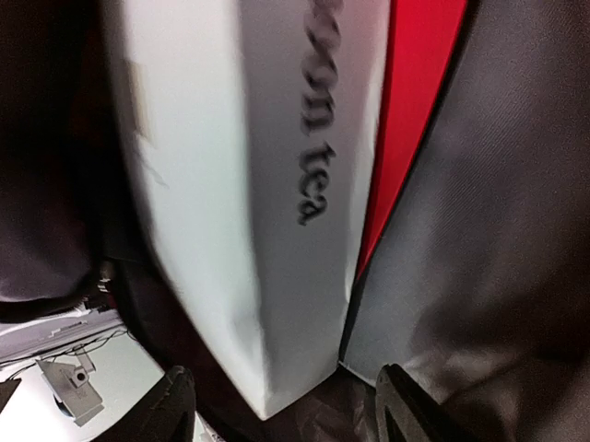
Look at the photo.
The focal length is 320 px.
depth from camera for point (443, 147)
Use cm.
6.8

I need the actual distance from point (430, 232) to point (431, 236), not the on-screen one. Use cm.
0.1

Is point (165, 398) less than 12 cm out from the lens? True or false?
True.

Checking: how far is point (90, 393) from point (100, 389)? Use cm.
5.6

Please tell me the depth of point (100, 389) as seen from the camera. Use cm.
80.8

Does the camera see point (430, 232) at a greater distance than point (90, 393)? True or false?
False.

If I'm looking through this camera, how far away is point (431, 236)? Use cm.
7.9

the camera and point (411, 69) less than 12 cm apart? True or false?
True.

